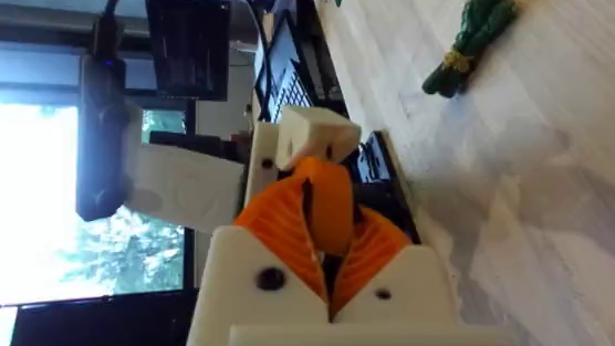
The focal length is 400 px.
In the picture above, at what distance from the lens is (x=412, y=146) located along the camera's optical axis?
17.31 inches

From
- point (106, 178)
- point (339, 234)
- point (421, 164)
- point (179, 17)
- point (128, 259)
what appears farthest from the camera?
point (128, 259)

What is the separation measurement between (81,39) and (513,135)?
156.20 inches

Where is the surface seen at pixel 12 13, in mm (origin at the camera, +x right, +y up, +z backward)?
(-2382, 1292, -3359)

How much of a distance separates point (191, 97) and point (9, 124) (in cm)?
214.0

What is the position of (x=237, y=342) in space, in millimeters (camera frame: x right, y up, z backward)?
(-18, -44, -106)

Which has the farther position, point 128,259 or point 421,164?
point 128,259

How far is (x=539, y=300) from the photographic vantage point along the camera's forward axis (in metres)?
0.27

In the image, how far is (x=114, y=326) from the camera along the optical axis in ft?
5.38

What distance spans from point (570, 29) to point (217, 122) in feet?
10.62

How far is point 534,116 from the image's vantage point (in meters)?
0.28

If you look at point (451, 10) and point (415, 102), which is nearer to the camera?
point (451, 10)

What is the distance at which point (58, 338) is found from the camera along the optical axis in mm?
1528

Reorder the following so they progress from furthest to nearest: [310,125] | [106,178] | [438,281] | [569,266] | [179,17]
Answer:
[179,17], [106,178], [569,266], [310,125], [438,281]

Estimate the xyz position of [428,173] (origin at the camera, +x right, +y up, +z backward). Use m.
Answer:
(0.123, 0.000, -0.407)

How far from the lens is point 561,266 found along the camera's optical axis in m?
0.26

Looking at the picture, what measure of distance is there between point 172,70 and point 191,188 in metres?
2.04

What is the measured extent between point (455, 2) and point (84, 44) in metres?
3.87

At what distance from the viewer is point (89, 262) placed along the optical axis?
3.05 m

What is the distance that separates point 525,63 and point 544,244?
12.8 cm

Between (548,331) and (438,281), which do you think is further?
(548,331)

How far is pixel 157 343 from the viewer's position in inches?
64.09

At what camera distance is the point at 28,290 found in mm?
2933
